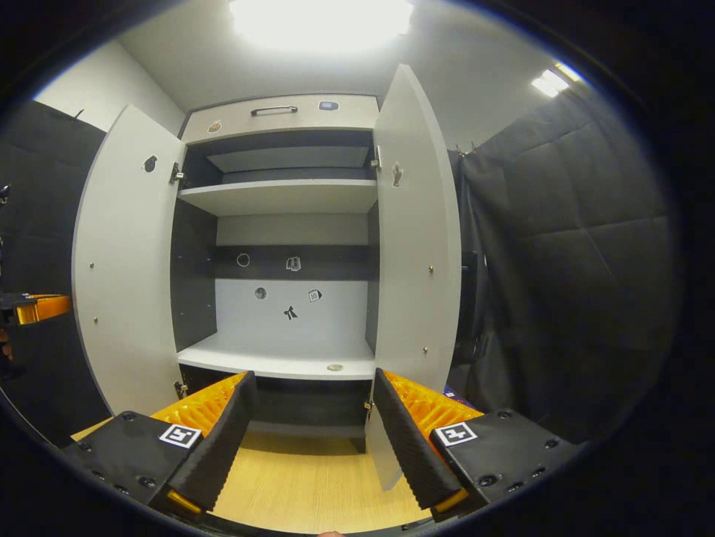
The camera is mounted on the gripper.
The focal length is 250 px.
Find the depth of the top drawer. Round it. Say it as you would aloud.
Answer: Twenty-seven centimetres.
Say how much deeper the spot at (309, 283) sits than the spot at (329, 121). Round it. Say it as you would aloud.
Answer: Fifteen centimetres.
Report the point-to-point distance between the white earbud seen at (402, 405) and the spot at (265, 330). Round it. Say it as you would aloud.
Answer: Not in this picture.
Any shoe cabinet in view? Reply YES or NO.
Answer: YES.
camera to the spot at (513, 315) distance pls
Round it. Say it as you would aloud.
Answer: Forty-eight centimetres.
